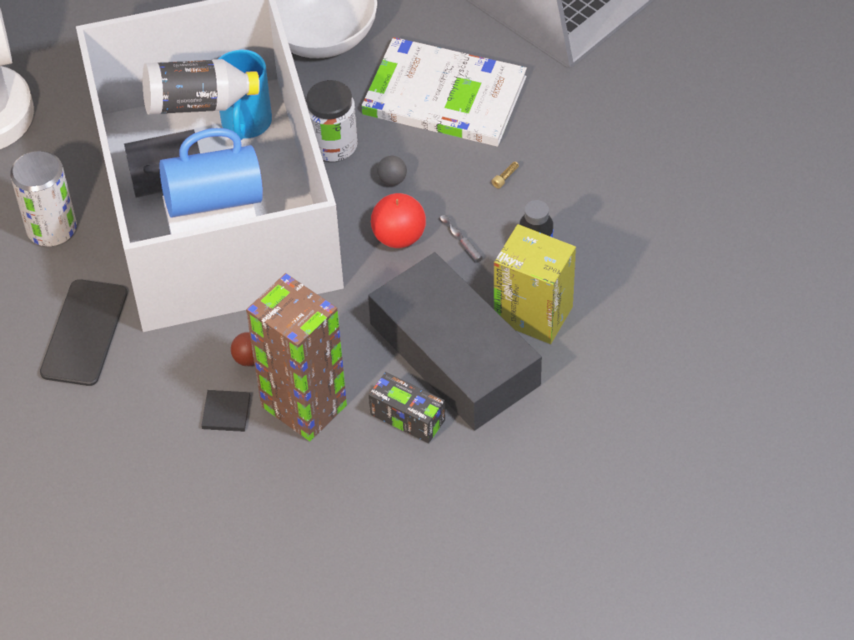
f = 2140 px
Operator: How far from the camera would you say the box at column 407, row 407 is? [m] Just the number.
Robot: 2.57
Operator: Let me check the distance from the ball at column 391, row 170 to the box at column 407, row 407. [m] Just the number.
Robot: 0.38
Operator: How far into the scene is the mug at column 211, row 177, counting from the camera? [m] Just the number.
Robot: 2.64
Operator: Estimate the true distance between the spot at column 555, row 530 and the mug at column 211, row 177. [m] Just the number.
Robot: 0.61
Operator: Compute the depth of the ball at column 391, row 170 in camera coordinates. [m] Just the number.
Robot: 2.80
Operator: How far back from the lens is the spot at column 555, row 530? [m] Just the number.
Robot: 2.52
